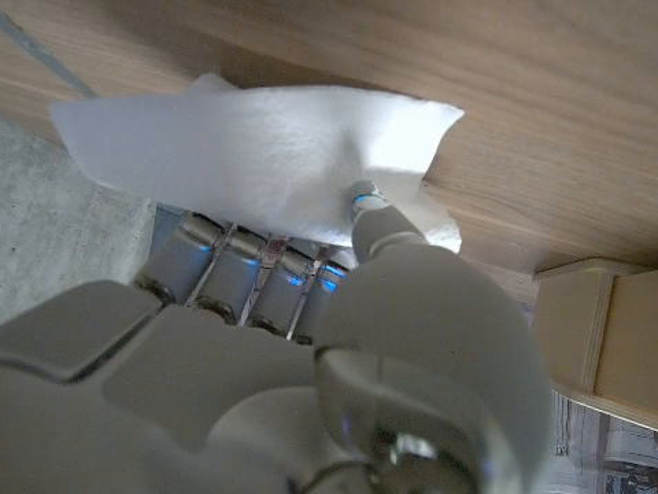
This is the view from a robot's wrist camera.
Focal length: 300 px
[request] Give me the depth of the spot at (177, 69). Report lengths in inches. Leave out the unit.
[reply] 5.8
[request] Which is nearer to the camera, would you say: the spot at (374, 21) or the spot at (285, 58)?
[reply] spot at (374, 21)
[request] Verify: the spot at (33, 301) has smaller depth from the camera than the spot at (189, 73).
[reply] Nope
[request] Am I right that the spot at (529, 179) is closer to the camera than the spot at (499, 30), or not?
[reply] Nope
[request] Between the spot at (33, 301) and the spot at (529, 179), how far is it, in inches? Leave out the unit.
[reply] 25.6
